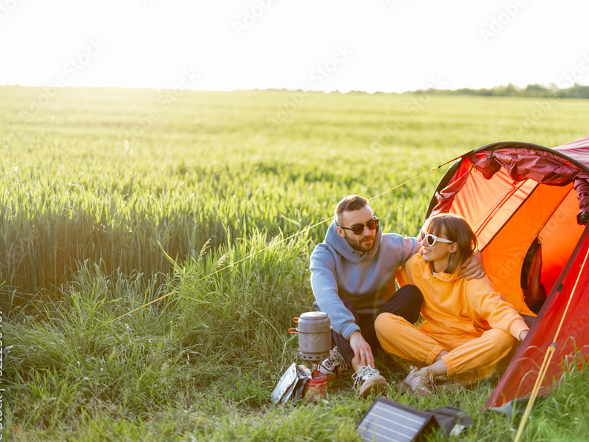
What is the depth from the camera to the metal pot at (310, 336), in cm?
381.1
